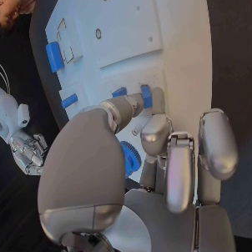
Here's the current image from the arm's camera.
At what distance from the camera does the small blue peg near [147, 96] appear?
[a] 7.2 centimeters [b] 12.3 centimeters
[b] 12.3 centimeters
Which is the more distant of the spot at [198, 115] and the spot at [87, 19]?
[a] the spot at [87, 19] [b] the spot at [198, 115]
[a] the spot at [87, 19]
Please determine how far apart the small blue peg near [147, 96] and the spot at [87, 19] are.
[a] 23.9 centimeters [b] 40.3 centimeters [c] 67.7 centimeters [d] 14.2 centimeters
[d] 14.2 centimeters
